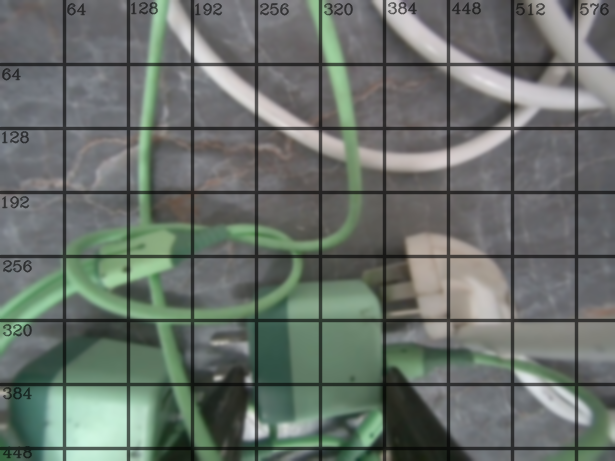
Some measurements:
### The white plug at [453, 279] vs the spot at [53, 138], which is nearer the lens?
The nearer one is the white plug at [453, 279].

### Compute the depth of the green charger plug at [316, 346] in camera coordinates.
Roughly 8.6 cm from the viewpoint.

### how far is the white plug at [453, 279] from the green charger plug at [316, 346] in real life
Close to 4.8 cm.

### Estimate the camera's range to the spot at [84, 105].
About 9.9 cm.

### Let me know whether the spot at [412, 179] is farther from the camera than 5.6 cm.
yep

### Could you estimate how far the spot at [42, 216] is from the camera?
I'd say 10.4 cm.

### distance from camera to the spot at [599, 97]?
It's about 8.9 cm away.

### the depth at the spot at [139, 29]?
9.6 cm or so.

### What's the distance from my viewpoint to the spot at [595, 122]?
The depth is 10.5 cm.

